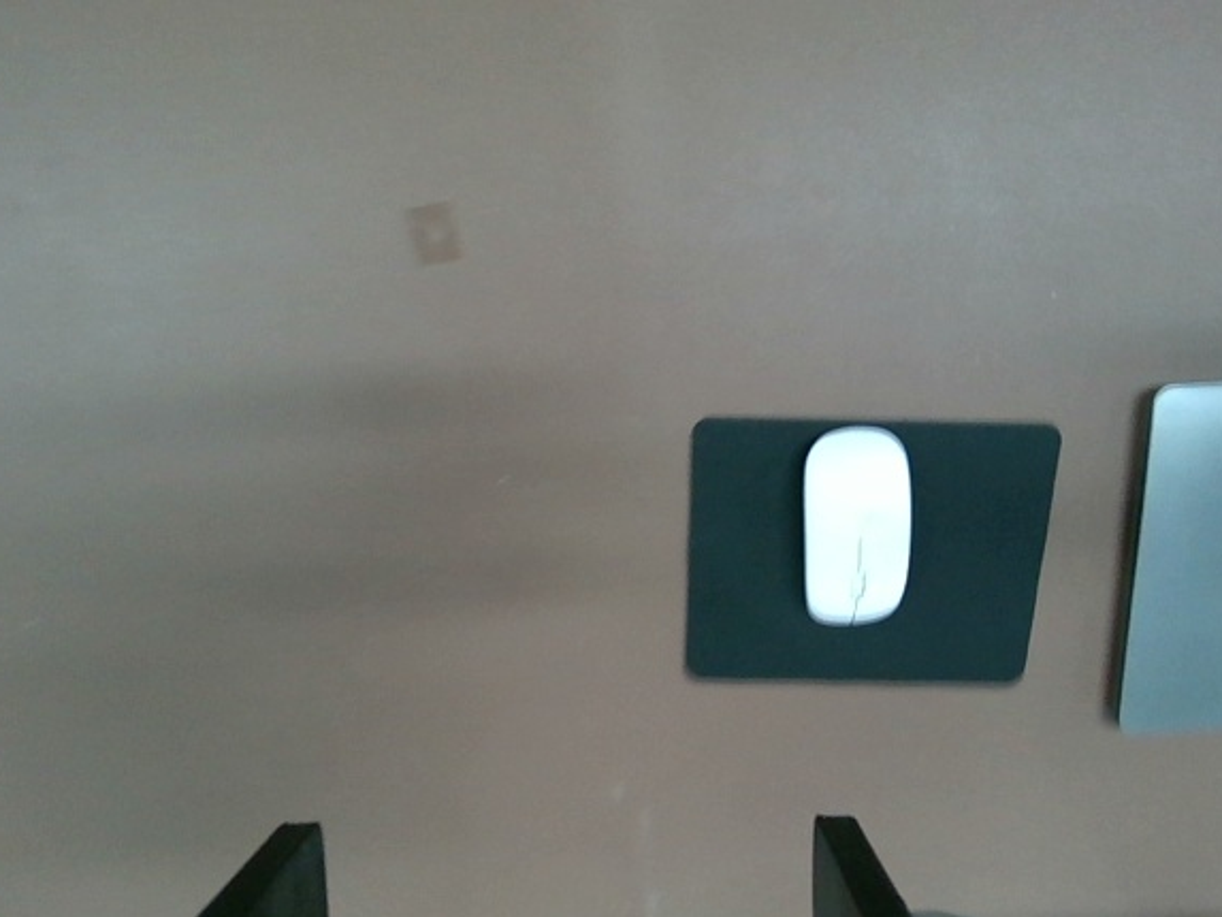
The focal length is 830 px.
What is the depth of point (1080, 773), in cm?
51.9
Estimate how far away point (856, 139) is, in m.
0.415
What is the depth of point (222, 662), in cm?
50.8
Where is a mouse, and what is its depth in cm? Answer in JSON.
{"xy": [858, 470], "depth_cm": 45.7}
